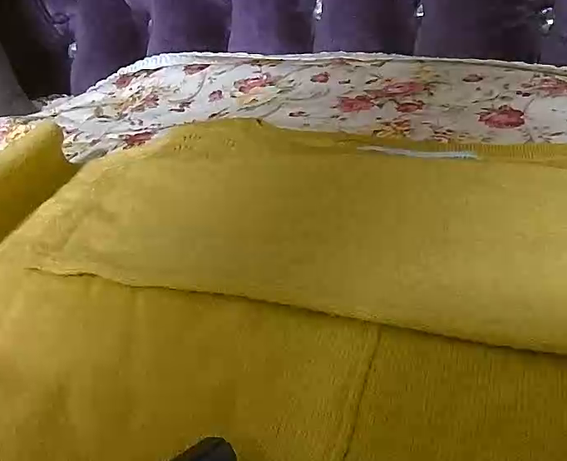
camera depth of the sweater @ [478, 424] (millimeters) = 133
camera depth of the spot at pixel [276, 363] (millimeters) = 165
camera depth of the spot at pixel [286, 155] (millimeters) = 279
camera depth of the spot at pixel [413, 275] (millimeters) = 184
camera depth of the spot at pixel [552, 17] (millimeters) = 348
